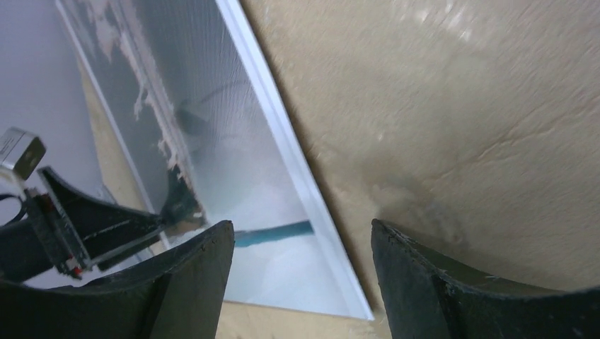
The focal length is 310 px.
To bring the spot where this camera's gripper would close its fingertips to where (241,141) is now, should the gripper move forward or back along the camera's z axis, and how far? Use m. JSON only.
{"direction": "forward", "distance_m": 0.051}

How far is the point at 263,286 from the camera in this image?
9.61 inches

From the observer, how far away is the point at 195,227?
296 mm

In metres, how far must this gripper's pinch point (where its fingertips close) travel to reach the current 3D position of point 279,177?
0.048

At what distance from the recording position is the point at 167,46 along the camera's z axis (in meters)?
0.223

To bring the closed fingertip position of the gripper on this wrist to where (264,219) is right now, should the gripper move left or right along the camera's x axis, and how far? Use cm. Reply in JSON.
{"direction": "left", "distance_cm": 2.6}

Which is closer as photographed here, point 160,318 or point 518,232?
point 160,318

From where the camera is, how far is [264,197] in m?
0.204

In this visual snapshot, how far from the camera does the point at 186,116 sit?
23.7cm

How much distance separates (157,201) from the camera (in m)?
0.350

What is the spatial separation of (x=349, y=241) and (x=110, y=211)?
25.4 centimetres

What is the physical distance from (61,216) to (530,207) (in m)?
0.350

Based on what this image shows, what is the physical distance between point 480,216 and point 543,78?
0.051 metres

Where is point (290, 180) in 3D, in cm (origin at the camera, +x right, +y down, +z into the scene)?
(-0.9, 0.4, 18.2)

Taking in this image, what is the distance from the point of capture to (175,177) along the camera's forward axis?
11.41 inches

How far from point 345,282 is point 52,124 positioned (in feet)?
1.644

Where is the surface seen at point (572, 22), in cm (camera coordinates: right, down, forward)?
(7.2, -4.1, 8.2)

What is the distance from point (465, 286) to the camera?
2.56 inches

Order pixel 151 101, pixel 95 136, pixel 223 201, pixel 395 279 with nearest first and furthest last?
pixel 395 279
pixel 223 201
pixel 151 101
pixel 95 136

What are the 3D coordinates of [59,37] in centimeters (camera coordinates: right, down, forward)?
(-32.4, -17.9, 39.9)

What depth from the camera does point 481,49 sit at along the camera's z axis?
9.8cm

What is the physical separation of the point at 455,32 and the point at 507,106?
3.0cm

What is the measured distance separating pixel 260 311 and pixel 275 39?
0.218 metres

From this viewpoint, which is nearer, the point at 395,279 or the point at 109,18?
the point at 395,279

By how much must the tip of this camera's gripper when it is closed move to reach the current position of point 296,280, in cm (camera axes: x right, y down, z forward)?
(-0.5, 4.7, 6.3)

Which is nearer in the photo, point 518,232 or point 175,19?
point 518,232

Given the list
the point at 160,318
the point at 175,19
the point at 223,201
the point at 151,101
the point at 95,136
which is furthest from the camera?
the point at 95,136
